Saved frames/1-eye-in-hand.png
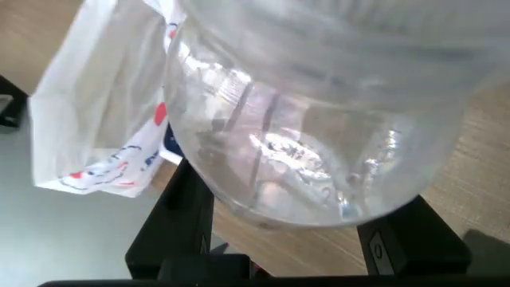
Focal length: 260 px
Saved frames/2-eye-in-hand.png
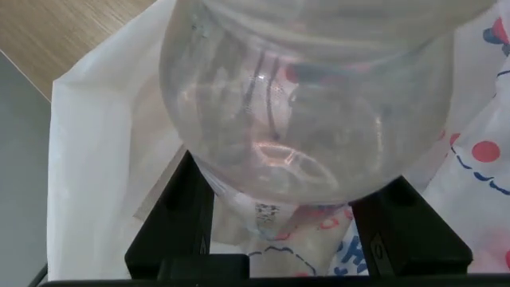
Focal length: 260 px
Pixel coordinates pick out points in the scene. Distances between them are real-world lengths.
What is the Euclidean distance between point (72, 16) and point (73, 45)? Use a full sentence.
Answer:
The actual distance between point (72, 16) and point (73, 45) is close to 1.5in.
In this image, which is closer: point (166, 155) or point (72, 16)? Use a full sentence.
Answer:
The nearer to the camera, of point (166, 155) and point (72, 16), is point (166, 155).
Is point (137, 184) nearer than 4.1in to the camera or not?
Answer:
No.
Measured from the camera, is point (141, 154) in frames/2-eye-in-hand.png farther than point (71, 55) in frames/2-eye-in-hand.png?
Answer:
No.
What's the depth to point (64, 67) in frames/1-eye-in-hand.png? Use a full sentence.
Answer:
Looking through the camera, point (64, 67) in frames/1-eye-in-hand.png is about 10.0in away.
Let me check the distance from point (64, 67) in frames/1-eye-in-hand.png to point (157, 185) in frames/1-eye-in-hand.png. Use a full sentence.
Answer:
Between point (64, 67) in frames/1-eye-in-hand.png and point (157, 185) in frames/1-eye-in-hand.png, the distance is 6.8in.
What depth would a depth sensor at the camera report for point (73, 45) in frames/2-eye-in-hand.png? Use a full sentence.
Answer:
The image puts point (73, 45) in frames/2-eye-in-hand.png at a depth of 10.2in.
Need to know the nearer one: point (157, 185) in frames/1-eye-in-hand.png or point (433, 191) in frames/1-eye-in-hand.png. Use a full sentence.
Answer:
Of point (157, 185) in frames/1-eye-in-hand.png and point (433, 191) in frames/1-eye-in-hand.png, the shallower in depth is point (433, 191) in frames/1-eye-in-hand.png.
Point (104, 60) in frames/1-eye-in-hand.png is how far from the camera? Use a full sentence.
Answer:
Point (104, 60) in frames/1-eye-in-hand.png sits 10.6in from the camera.
